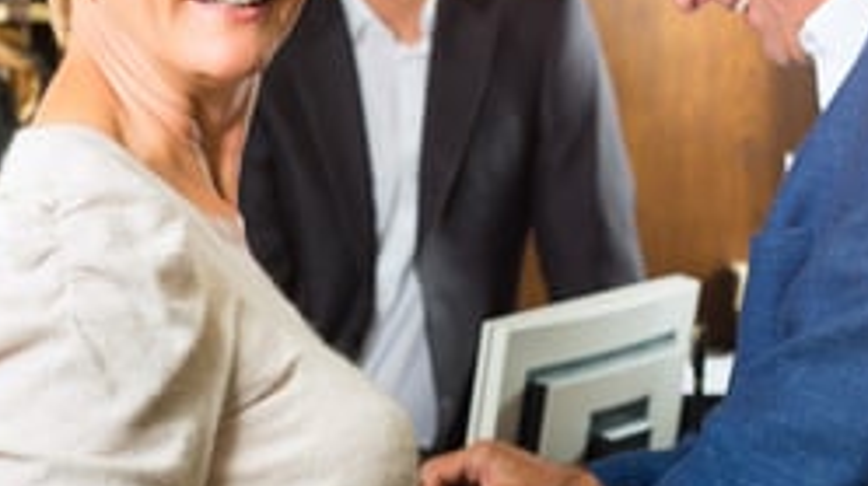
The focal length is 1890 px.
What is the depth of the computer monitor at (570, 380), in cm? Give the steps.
Edges: (472, 394), (692, 358)
Physical span ≈ 25.9 cm
Apparent span = √((692 − 472)² + (394 − 358)²) = 223 px
Distance from the camera = focal length × physical span ÷ apparent span = 1890 × 25.9 ÷ 223 = 219.5 cm
